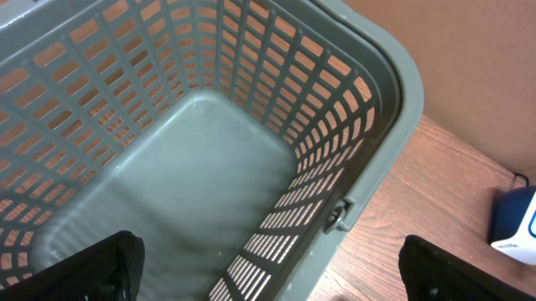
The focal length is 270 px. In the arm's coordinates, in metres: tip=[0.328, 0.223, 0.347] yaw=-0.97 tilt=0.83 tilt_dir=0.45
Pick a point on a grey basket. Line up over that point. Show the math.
Grey basket: at (209, 118)
Where the gripper would land: (228, 252)
Gap right in the picture ≈ -0.046 m
Gap up in the picture ≈ 0.214 m
Picture right, in the arm's axes = (cos(yaw), sin(yaw)) = (cos(-0.97), sin(-0.97)) = (0.565, -0.825)
Picture up, in the arm's axes = (-sin(yaw), cos(yaw)) = (0.825, 0.565)
Move = gap right × picture right + gap up × picture up = -0.046 × (0.565, -0.825) + 0.214 × (0.825, 0.565) = (0.151, 0.159) m
Target = tip + move = (0.328, 0.223) + (0.151, 0.159) = (0.479, 0.382) m
Length of the move = √(0.151² + 0.159²) = 0.219 m
Lined up to begin with (within 0.02 m)? 0.219 ≥ 0.02, so no
